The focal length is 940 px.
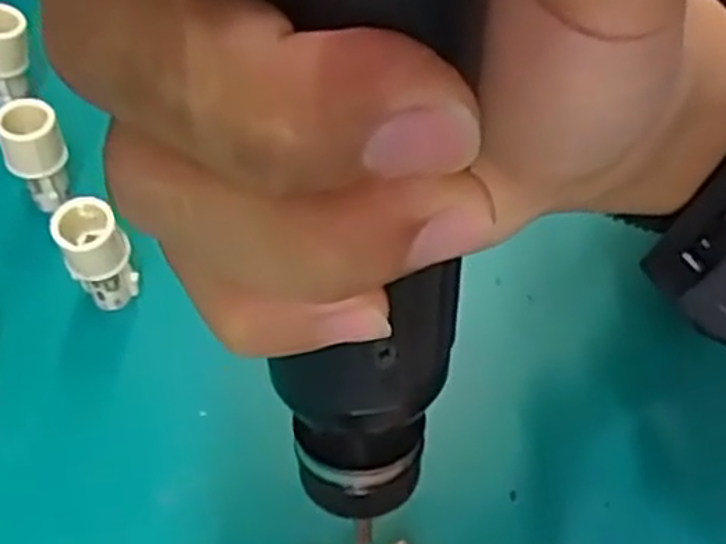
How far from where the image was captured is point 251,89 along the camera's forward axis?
10.3 cm

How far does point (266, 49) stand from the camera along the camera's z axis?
0.10 meters

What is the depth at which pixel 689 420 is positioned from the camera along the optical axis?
0.28m

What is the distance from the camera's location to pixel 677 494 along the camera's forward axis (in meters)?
0.28

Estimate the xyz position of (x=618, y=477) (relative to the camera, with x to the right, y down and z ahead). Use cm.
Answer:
(7.7, 6.2, 27.9)

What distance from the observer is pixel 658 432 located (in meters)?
0.28

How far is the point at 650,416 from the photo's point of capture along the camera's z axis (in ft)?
0.94

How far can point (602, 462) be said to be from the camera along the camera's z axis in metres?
0.28

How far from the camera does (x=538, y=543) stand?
0.893 ft

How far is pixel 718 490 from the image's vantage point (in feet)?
0.91
